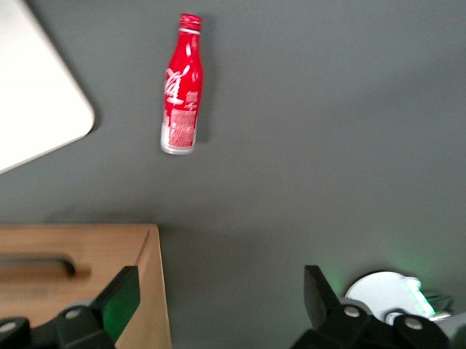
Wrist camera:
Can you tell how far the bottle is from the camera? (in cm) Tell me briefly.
The range from the camera to the bottle is 34.7cm.
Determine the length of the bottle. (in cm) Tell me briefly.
At full length, the bottle measures close to 17.5cm.
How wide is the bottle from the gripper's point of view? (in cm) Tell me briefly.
The real width of the bottle is roughly 4.7cm.
